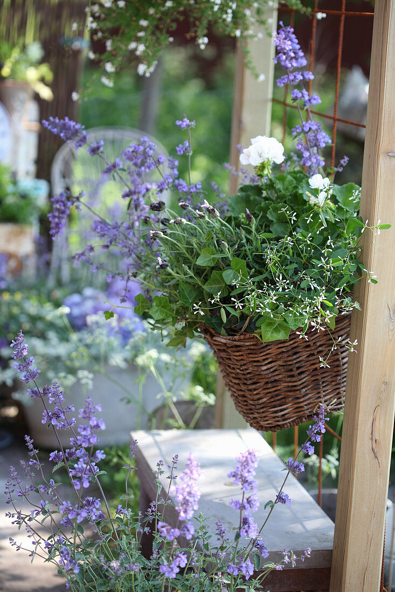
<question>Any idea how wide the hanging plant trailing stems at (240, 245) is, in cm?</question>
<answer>76.1 centimetres</answer>
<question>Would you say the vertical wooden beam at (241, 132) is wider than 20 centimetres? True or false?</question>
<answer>false</answer>
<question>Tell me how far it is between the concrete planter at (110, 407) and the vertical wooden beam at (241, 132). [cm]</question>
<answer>132.0 centimetres</answer>
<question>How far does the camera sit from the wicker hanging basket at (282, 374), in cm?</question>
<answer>174.1 centimetres</answer>
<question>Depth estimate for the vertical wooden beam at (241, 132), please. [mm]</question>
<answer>2412 millimetres</answer>
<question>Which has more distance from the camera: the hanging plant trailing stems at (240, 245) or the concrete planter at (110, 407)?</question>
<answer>the concrete planter</answer>
